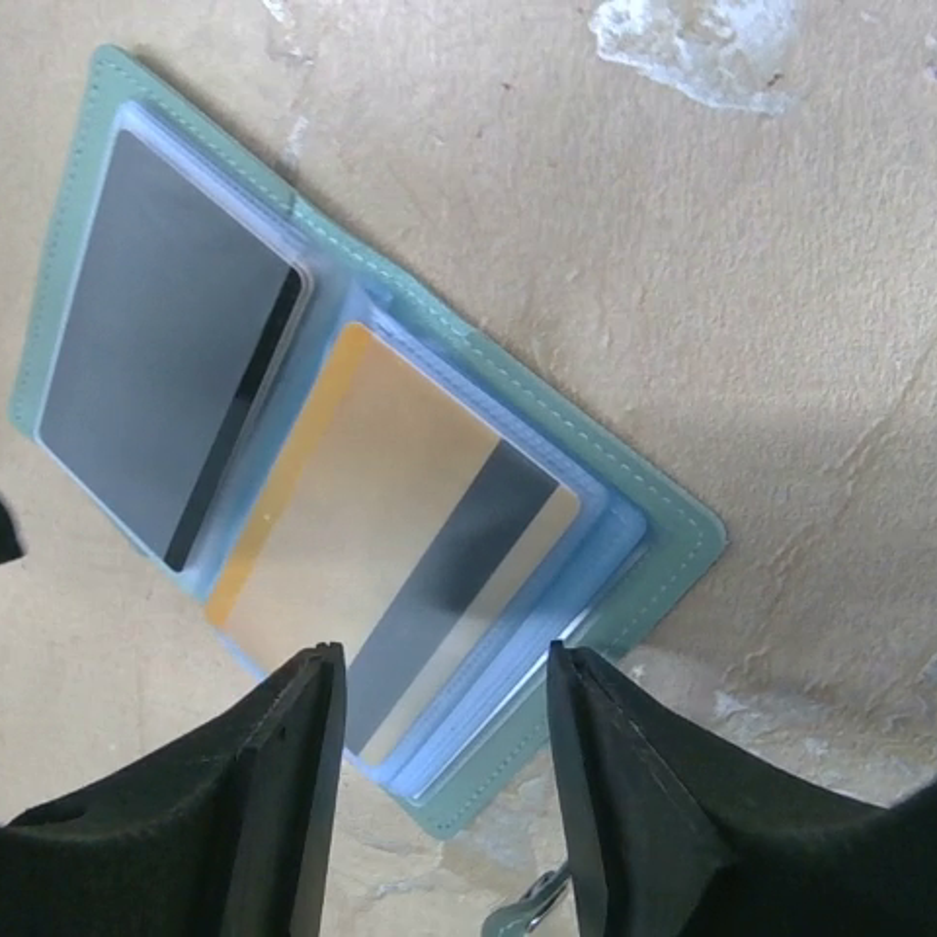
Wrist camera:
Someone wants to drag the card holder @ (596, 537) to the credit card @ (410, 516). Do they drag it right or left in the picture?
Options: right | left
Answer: left
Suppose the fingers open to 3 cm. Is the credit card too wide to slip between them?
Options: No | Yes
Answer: Yes
